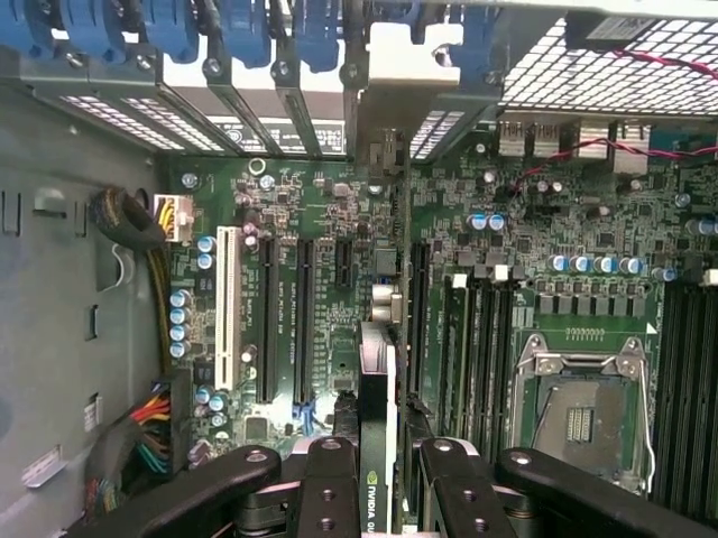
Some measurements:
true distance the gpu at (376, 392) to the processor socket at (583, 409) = 17.3 cm
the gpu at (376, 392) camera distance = 13.1 cm
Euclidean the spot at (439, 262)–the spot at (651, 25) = 15.4 cm
